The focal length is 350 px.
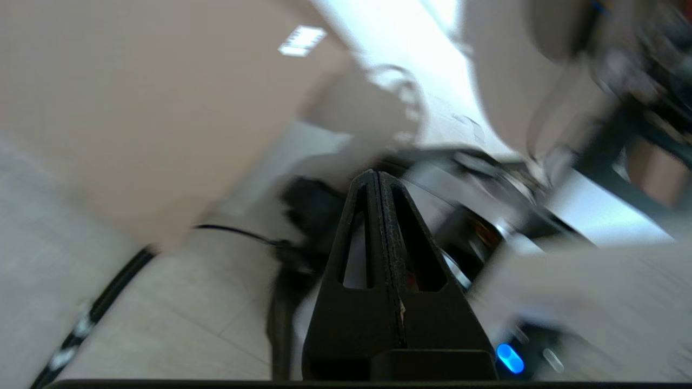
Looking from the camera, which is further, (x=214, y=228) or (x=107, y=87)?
(x=214, y=228)

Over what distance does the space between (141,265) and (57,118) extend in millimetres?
278

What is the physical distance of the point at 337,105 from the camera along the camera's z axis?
2.189 ft

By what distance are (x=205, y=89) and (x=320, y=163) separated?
29.7 cm

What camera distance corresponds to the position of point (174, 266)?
0.577 metres

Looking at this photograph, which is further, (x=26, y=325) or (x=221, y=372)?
(x=221, y=372)

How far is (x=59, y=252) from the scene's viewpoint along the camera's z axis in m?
0.491

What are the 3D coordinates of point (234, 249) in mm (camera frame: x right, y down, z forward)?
(-189, 90, 622)

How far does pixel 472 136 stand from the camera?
2.744ft

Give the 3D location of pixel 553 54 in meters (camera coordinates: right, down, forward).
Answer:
(0.499, -0.338, 0.823)

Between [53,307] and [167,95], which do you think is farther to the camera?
[53,307]

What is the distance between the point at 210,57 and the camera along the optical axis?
1.321ft

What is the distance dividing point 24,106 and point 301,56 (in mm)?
290

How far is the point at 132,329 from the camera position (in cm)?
56.8

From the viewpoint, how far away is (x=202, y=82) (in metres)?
0.403

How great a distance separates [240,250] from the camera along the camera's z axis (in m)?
0.629

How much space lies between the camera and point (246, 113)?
1.418 feet

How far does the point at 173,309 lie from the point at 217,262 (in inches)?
4.10

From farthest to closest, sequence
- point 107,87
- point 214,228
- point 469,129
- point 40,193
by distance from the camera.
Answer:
point 469,129 → point 214,228 → point 40,193 → point 107,87

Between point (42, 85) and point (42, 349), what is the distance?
39.8cm

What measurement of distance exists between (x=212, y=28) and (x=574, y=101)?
2.778 feet

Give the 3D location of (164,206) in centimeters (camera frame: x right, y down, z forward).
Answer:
(-20.3, 1.0, 40.5)

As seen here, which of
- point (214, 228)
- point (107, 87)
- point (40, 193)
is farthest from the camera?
point (214, 228)
